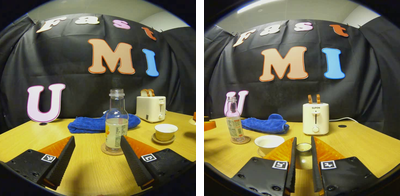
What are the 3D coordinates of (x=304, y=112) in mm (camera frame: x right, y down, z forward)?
(10, 81, 416)

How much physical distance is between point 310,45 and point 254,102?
0.714 metres

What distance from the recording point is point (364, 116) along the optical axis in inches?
23.02

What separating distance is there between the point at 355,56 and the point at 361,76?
21.1 centimetres

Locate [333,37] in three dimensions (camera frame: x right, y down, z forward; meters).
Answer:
(0.278, -0.638, 0.586)

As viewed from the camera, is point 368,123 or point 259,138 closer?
point 259,138

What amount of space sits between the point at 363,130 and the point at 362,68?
0.543 meters

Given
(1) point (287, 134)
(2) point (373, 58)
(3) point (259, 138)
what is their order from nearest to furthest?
(3) point (259, 138), (1) point (287, 134), (2) point (373, 58)

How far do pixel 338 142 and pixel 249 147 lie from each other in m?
0.346

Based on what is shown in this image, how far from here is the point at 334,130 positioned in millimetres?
446

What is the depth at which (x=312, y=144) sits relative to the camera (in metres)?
0.111

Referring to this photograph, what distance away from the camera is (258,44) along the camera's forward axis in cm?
61.7

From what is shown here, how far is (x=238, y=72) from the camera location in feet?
2.169

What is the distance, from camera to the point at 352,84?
582 millimetres

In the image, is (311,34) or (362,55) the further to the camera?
(311,34)

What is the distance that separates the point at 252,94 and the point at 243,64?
1.176 ft

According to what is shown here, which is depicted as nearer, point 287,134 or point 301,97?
point 287,134

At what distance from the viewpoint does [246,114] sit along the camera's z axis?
69.4 cm

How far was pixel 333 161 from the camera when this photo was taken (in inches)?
2.28

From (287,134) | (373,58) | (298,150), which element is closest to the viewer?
(298,150)

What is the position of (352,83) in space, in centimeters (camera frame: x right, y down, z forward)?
(38.5, -12.9, 58.1)

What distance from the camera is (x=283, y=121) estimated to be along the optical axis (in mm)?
474

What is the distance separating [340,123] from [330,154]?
563 mm
